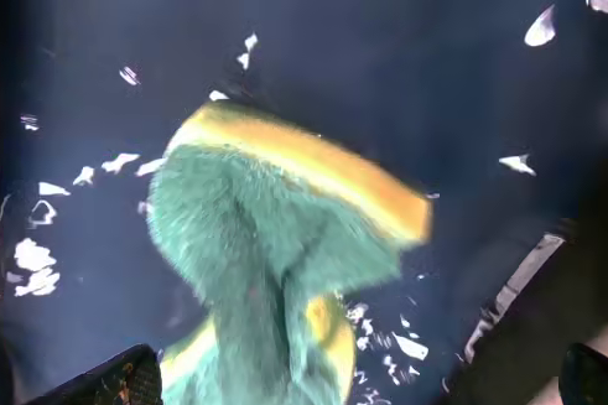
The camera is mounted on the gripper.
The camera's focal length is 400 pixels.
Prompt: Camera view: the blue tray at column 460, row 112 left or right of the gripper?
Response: Right

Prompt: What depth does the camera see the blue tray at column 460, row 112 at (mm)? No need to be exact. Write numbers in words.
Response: One hundred eighteen millimetres

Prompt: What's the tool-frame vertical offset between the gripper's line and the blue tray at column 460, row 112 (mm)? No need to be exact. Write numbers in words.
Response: Fifty millimetres up

